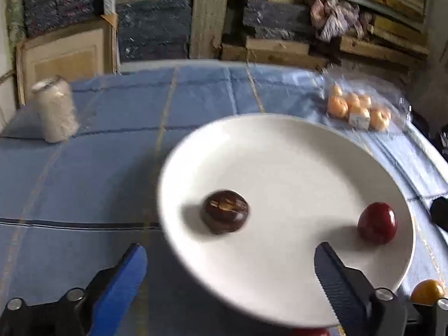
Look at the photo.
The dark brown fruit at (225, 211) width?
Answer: 0.040 metres.
